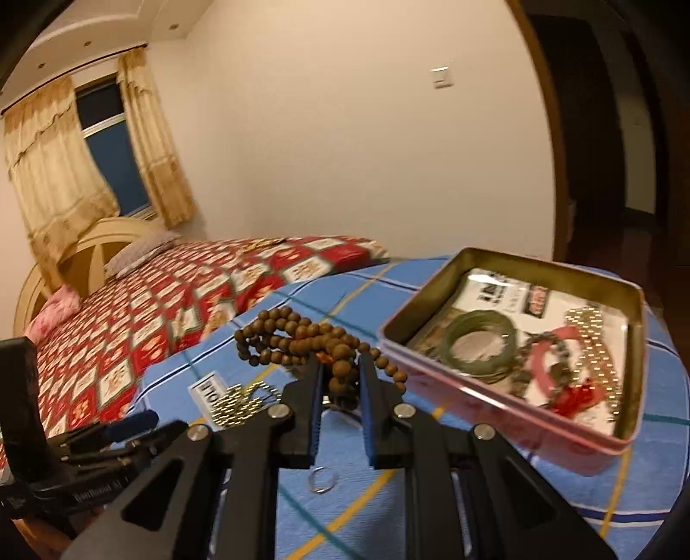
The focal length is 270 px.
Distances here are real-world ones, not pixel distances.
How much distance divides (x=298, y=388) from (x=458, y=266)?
8.69 inches

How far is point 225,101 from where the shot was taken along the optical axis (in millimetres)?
1529

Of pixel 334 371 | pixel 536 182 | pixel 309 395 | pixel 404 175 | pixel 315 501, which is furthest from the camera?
pixel 404 175

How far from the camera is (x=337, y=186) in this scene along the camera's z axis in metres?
1.482

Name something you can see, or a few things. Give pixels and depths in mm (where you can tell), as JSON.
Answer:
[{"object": "green bangle", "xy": [478, 340]}, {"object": "open pink tin", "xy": [509, 424], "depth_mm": 117}, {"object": "blue checked blanket", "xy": [384, 513], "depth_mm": 114}, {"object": "small metal ring", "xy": [320, 478]}, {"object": "pink bracelet", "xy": [553, 358]}, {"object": "gold chain", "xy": [600, 345]}]

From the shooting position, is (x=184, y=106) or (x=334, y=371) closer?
(x=334, y=371)

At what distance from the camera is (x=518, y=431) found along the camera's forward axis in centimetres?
11.4

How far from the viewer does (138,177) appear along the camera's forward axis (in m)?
1.549

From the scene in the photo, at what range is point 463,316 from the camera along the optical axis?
21.5 centimetres

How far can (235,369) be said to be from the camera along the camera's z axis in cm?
26.0

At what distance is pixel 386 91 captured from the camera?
97.3cm

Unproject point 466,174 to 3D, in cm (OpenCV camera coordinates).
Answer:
(58.6, -54.5, 100.8)

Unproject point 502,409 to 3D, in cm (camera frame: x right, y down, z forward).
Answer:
(9.3, 6.5, 11.7)

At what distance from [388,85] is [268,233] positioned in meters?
1.545

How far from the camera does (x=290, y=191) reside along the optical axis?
1.729m

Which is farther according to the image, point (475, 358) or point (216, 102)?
point (216, 102)

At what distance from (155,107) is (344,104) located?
1693 millimetres
